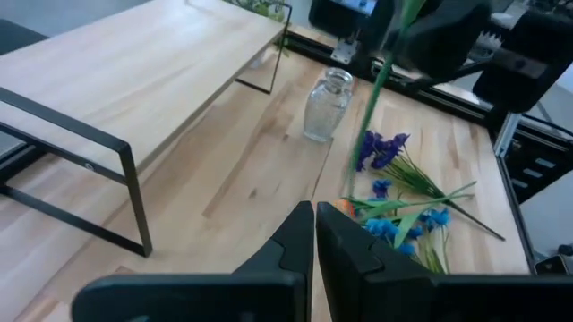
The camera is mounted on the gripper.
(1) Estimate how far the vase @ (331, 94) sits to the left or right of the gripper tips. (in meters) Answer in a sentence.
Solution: Taken left-right from the claw, the vase @ (331, 94) is located 0.055 meters to the right.
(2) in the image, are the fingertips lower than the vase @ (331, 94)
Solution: Yes.
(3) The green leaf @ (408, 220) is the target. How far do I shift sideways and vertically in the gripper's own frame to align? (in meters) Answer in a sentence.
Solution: The in-plane displacement from the gripper axis to the green leaf @ (408, 220) amounts to 0.154 meters to the right and 0.154 meters down.
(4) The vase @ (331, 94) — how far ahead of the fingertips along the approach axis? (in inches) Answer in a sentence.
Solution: The fingertips would draw level with the vase @ (331, 94) after a forward move of 14.4 inches.
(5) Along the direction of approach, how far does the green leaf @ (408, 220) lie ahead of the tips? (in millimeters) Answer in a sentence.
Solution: The approach-axis offset between the TCP and the green leaf @ (408, 220) is 252 millimeters.
